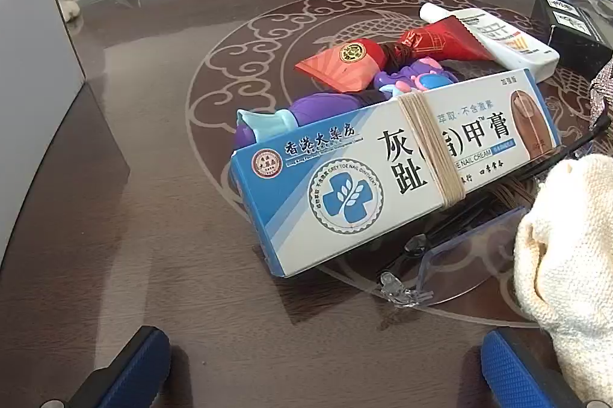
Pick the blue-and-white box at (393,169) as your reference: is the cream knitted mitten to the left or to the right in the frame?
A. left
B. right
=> B
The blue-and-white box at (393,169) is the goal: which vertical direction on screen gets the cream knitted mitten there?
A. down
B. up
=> B
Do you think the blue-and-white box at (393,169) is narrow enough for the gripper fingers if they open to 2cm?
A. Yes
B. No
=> B
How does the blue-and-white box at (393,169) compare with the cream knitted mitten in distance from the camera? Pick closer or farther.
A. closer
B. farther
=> B
